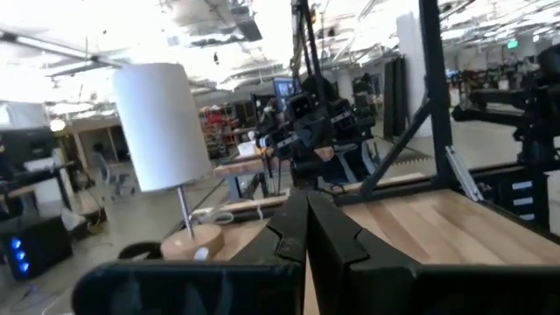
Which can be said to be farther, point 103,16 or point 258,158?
point 103,16

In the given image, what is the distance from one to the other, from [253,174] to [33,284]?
8.113 feet

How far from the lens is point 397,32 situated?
15.824 feet

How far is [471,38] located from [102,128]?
637.2 cm

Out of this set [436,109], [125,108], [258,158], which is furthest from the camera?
[258,158]

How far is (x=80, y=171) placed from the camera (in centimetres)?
446.4

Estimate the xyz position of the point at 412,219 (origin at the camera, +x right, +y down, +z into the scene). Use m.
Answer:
(0.280, 0.127, 0.605)

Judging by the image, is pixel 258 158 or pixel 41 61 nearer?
pixel 258 158

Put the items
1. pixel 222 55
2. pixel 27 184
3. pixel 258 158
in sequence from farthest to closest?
pixel 222 55 → pixel 27 184 → pixel 258 158

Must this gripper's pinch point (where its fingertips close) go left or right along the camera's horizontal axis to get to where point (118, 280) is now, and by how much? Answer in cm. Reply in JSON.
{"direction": "left", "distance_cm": 3.1}

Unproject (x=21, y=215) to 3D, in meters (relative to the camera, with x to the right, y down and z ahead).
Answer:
(-2.883, 0.616, 3.107)

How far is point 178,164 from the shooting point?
0.57 meters

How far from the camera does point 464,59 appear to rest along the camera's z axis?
4.77 meters

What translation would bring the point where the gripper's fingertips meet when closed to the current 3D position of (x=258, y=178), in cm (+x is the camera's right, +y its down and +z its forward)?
(-17.9, 11.2, 195.7)

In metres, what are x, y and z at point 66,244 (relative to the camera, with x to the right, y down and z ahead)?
(-2.406, 0.947, 3.140)

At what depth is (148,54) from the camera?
470.1 centimetres

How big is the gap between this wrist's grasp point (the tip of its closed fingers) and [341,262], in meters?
0.05

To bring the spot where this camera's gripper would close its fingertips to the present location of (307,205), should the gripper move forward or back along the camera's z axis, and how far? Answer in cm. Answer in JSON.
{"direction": "back", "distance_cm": 1.8}

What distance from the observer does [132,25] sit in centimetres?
415.2

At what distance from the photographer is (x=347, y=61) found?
508.7 centimetres

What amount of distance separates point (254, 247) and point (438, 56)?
2.543 ft

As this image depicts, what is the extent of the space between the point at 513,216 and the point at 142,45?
17.211 feet

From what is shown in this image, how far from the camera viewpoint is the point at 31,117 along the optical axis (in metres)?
3.90

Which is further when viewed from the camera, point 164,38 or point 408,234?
point 164,38

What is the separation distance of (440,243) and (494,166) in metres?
0.45

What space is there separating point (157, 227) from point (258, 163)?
2.37 meters

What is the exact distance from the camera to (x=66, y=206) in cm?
382.4
